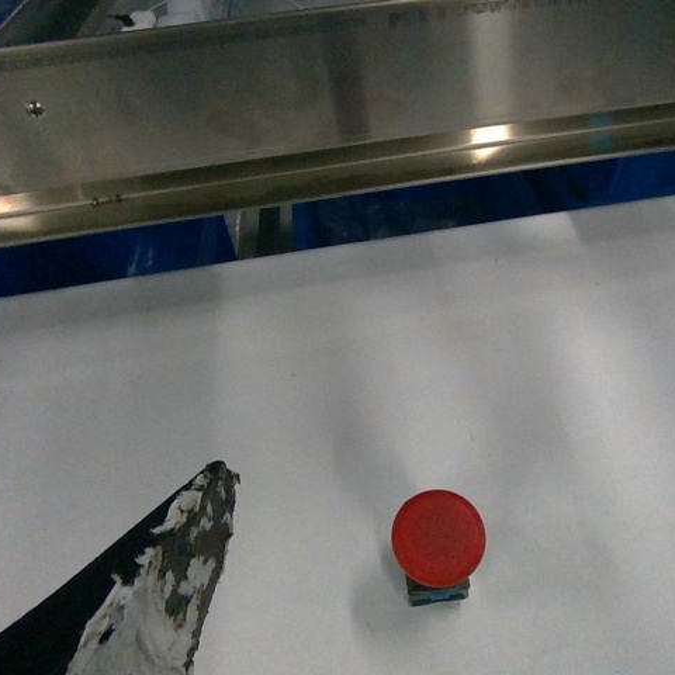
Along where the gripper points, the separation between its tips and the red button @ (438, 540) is 8 centimeters.
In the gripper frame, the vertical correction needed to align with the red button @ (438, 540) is 11 centimeters down.
